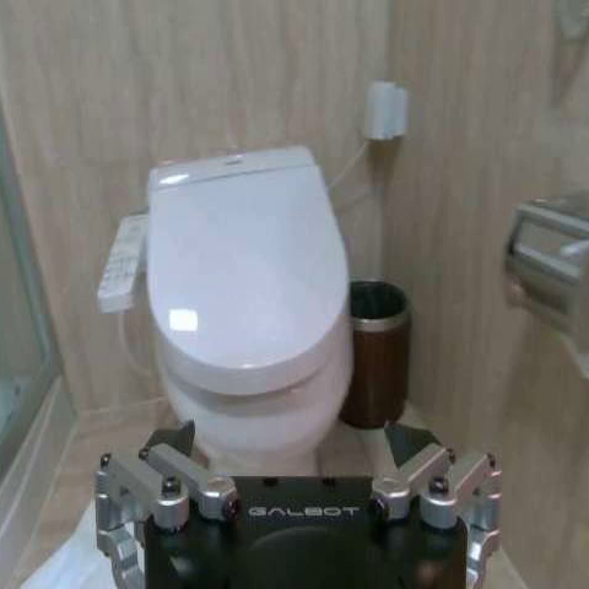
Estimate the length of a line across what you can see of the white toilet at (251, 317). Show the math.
True size ≈ 32.2 cm
Opposite edges: (156, 329), (348, 305)
Size in pixels = √((348 − 156)² + (329 − 305)²) = 193 px
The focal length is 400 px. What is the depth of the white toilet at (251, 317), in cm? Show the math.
Distance = focal length × true size ÷ size in pixels = 400 × 32.2 ÷ 193 = 66.7 cm
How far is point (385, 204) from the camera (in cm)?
130.4
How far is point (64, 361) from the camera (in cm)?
129.0
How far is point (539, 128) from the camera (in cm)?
69.0
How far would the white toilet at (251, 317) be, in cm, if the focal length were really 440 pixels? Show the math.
Distance = focal length × true size ÷ size in pixels = 440 × 32.2 ÷ 193 = 73.4 cm
